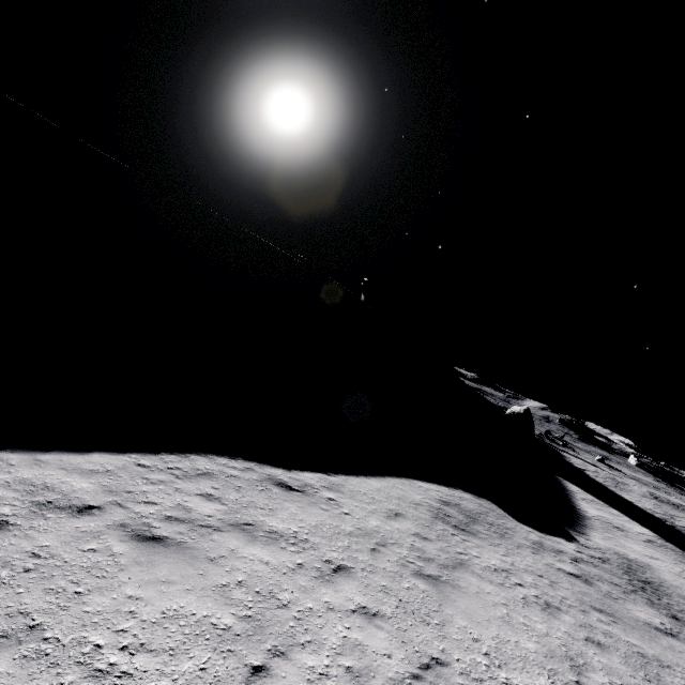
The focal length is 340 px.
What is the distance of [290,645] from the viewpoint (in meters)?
4.82

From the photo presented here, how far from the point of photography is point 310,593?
595cm

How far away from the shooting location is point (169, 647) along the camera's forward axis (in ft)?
14.0

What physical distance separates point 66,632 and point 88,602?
45 centimetres

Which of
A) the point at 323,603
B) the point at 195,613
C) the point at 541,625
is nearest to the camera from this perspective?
the point at 195,613

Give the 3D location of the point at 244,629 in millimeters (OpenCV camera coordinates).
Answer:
(-1383, 4058, 4836)

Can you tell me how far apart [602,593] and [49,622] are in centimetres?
1411

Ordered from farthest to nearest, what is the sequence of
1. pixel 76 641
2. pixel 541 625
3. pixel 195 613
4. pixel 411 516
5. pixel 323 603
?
pixel 411 516
pixel 541 625
pixel 323 603
pixel 195 613
pixel 76 641

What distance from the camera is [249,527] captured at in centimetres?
725

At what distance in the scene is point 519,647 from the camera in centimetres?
646

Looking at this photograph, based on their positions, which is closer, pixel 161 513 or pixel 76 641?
pixel 76 641

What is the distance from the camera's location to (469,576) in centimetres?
841

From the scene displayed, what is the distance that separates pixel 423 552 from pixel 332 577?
3248 mm

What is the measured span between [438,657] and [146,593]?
183 inches

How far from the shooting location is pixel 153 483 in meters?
7.67

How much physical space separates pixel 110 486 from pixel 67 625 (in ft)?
10.8

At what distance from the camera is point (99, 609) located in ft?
14.6

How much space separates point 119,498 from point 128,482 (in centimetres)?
67

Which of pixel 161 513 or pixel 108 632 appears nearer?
pixel 108 632

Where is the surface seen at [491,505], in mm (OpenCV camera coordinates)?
(6886, 7528, 15797)

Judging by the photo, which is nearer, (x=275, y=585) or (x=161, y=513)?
(x=275, y=585)

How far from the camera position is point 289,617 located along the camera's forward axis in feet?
17.4

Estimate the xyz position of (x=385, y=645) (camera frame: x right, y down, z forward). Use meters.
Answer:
(0.68, 4.78, 5.40)
